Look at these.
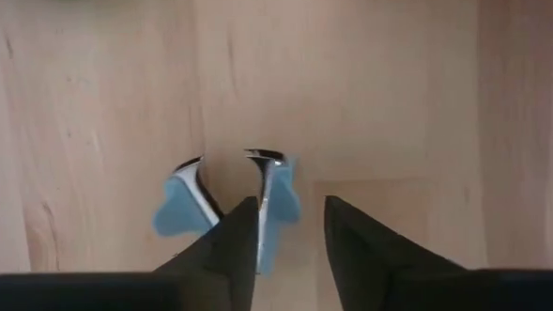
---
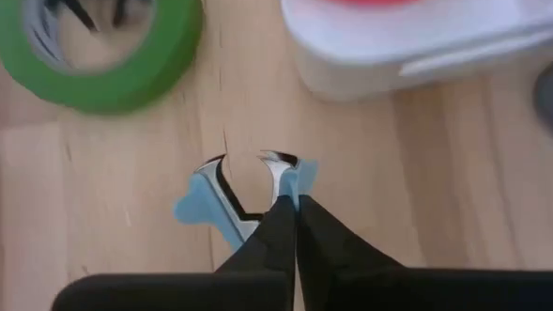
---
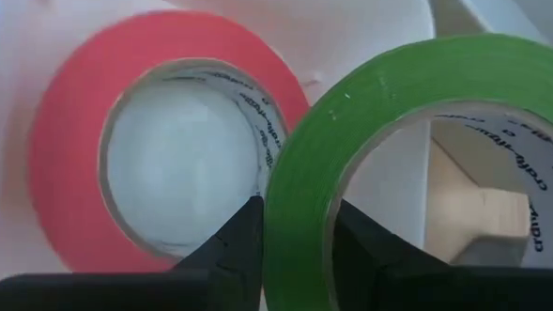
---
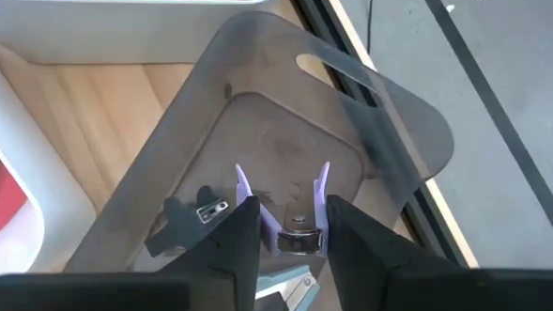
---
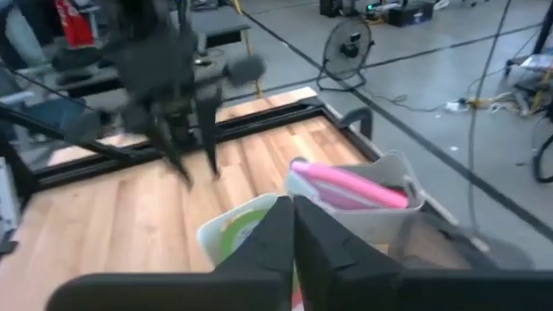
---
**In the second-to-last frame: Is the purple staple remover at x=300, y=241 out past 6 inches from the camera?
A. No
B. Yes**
A.

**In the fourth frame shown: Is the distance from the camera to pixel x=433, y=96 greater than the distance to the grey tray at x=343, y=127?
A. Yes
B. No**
A.

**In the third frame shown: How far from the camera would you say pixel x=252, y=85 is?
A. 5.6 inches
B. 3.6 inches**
A.

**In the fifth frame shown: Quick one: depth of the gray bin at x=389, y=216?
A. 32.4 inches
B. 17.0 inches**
B.

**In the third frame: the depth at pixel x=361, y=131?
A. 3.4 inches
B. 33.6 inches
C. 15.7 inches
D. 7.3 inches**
A.

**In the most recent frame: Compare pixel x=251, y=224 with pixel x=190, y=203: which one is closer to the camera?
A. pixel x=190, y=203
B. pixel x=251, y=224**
B.

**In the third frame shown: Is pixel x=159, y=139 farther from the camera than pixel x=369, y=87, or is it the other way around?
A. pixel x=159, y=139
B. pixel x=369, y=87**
A.

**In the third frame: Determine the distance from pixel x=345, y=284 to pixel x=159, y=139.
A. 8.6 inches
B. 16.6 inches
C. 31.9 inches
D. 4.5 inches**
D.

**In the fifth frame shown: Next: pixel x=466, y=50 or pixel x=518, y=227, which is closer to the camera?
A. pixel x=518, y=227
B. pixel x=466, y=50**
A.

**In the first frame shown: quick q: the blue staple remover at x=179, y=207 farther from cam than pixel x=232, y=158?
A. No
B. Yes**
A.

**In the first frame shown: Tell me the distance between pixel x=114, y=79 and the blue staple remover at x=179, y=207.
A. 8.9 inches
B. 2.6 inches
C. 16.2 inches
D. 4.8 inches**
B.

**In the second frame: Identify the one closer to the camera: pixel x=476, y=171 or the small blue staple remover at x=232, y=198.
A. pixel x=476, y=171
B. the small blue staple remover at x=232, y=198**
B.

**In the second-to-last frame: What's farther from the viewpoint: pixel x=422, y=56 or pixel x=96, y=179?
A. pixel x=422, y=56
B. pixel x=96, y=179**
A.

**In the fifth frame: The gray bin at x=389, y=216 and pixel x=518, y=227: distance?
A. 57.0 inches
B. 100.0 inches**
A.

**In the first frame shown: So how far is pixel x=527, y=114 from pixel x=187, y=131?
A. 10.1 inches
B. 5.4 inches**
B.

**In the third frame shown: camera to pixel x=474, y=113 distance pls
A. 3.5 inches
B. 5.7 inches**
A.

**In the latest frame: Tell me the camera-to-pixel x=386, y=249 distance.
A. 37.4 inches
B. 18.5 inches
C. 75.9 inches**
B.

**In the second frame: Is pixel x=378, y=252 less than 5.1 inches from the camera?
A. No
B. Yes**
B.

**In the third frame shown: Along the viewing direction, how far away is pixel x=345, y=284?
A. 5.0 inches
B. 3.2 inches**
B.

